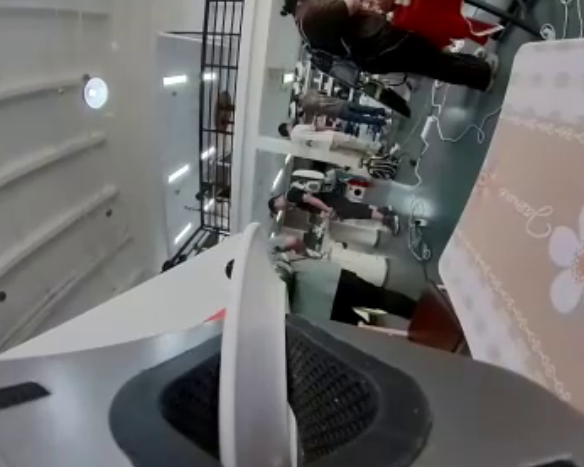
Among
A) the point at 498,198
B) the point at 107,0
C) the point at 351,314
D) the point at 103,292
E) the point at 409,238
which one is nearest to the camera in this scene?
the point at 498,198

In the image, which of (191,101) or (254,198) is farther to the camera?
(191,101)

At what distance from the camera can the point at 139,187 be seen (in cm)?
610.9

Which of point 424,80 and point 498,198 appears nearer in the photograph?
point 498,198

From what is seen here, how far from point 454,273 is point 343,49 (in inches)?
53.17

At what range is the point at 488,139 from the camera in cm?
132.6

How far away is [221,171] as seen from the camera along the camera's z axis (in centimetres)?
556.9

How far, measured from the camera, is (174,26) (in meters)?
3.844

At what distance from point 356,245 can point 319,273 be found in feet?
6.796

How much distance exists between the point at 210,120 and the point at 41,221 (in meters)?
4.349

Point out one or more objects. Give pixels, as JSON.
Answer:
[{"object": "plate", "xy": [255, 391]}]

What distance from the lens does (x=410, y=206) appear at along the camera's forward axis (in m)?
2.545

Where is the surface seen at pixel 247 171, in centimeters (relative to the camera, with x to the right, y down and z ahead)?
(-93.2, -129.2, 514.2)

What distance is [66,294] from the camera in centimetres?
500.4

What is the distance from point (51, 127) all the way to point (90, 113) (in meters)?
0.990

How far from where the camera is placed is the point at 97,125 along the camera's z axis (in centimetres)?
463.5

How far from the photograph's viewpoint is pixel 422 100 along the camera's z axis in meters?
2.501

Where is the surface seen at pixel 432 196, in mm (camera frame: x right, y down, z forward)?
(1236, -296, 2077)
